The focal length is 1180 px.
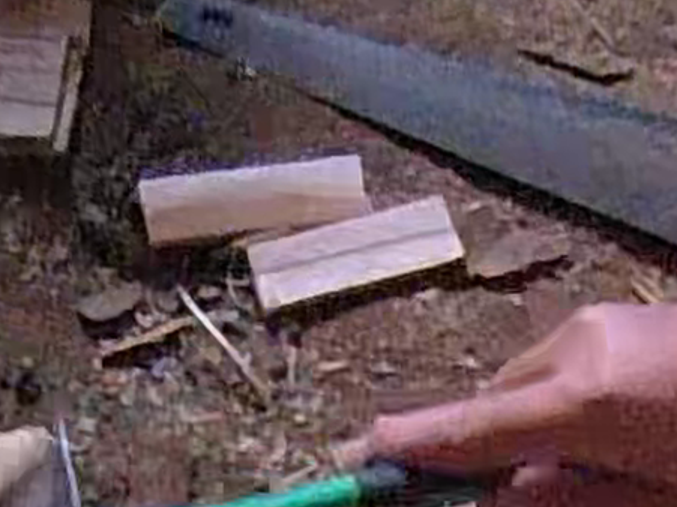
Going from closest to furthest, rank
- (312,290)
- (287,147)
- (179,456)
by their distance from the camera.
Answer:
(179,456)
(312,290)
(287,147)

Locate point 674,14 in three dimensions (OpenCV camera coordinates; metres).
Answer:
(0.184, -0.131, 0.645)

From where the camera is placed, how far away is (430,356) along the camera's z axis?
1.606 ft

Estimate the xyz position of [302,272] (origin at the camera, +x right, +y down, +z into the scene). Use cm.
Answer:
(-1.6, 0.8, 51.1)

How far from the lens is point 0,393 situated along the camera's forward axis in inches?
18.47

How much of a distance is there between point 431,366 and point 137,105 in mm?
195

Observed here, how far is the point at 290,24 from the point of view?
0.608 m

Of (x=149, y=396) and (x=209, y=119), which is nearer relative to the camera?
(x=149, y=396)

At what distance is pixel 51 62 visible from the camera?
0.563 m

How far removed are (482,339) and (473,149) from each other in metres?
0.114

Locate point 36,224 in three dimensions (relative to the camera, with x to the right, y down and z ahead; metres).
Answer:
(-0.134, -0.013, 0.525)

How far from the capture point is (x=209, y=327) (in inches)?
19.76

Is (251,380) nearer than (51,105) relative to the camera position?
Yes

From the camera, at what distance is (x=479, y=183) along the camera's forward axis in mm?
553

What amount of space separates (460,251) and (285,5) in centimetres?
18.2

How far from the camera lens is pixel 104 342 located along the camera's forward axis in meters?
0.494

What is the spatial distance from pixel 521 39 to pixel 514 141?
0.080 m

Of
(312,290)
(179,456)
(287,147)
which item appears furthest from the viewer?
(287,147)

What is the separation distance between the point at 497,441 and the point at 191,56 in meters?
0.298

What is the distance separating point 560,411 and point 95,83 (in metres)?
0.307

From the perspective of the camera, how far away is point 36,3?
57.8cm

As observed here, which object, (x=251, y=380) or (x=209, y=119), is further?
(x=209, y=119)

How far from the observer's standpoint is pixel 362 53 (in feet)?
1.989
